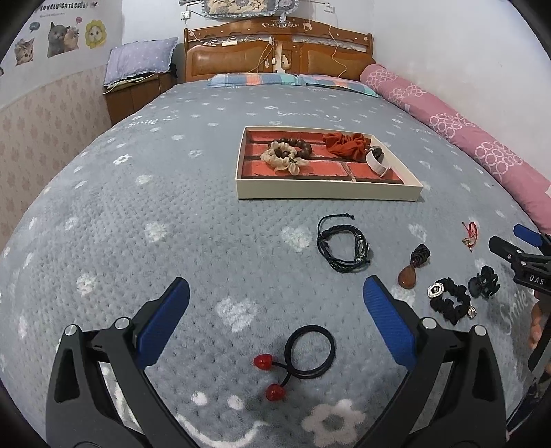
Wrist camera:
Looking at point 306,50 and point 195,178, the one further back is point 306,50.
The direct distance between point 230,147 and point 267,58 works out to 1573 millimetres.
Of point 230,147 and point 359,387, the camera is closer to point 359,387.
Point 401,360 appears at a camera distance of 61 millimetres.
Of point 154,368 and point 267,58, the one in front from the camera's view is point 154,368.
